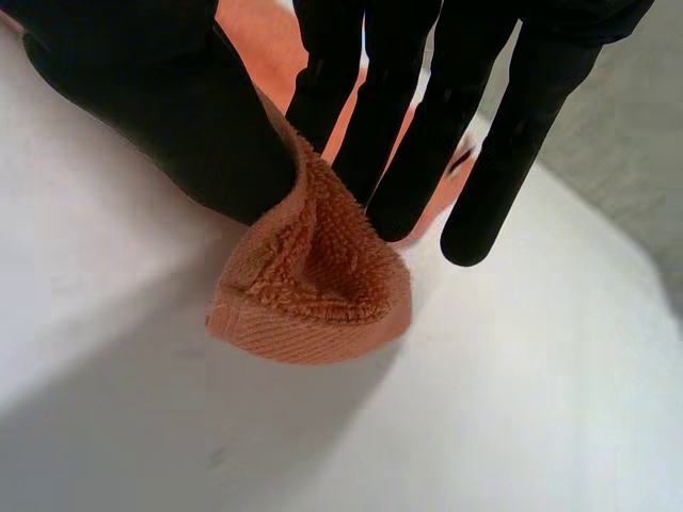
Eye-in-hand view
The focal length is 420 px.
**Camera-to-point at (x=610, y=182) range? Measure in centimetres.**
56.4

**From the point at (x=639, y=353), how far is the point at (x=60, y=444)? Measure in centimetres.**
38.0

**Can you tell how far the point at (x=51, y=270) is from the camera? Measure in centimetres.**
13.4

